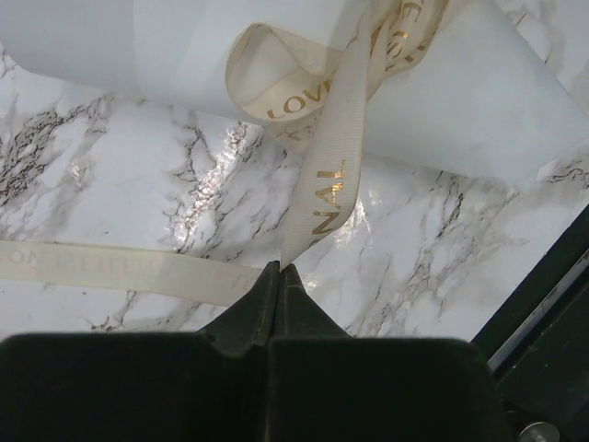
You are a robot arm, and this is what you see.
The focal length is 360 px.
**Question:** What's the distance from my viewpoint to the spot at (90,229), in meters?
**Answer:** 0.217 m from the camera.

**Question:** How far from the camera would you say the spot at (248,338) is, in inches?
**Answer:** Its depth is about 2.9 in.

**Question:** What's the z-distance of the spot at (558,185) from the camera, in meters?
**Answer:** Somewhere near 0.218 m.

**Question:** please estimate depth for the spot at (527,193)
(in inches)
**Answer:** The spot at (527,193) sits about 8.6 in away.

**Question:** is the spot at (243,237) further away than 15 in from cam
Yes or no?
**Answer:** no

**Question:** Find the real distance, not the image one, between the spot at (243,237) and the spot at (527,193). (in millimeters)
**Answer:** Somewhere around 176 mm.

